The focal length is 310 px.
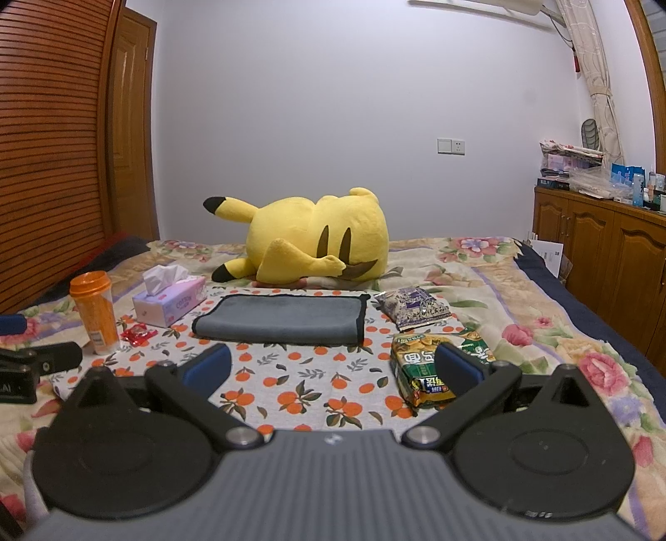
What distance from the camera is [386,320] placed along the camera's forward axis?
1.891 feet

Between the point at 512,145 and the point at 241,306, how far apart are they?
1.850 metres

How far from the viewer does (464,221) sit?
1786mm

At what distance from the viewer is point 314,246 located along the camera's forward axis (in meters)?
0.790

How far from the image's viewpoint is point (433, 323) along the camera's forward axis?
558 millimetres

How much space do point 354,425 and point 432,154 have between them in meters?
1.718

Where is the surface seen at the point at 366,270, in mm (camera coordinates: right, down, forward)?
(79, -8, 785)

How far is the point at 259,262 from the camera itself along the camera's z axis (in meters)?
0.812

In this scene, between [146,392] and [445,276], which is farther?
[445,276]

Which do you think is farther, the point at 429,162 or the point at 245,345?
the point at 429,162

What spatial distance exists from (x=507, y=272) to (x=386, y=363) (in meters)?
0.619

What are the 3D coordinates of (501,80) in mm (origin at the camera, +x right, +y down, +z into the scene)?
(1053, -1220, 1458)

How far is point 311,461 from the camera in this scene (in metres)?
0.049

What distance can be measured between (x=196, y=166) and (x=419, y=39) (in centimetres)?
166.8

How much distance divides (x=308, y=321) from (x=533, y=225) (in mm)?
1844

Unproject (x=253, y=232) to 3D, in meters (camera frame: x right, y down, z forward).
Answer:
(-0.219, -0.110, 0.804)

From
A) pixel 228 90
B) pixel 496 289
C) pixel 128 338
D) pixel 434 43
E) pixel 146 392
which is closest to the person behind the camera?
pixel 146 392

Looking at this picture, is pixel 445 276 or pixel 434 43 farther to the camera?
pixel 434 43

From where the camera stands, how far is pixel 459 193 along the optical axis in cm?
173.7

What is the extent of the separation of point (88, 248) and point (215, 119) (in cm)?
128.5

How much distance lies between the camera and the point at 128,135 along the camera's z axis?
5.013 ft

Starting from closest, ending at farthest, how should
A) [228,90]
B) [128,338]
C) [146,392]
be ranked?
[146,392], [128,338], [228,90]

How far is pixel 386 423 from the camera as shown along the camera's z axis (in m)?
0.323
